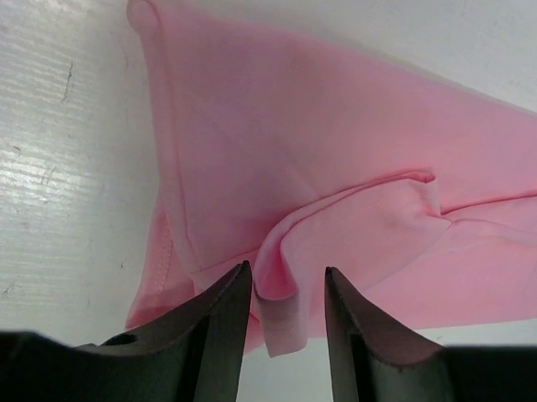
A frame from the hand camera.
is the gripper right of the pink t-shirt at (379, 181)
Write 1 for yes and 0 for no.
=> 0
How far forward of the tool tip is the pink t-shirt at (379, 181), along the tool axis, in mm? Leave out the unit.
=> 80
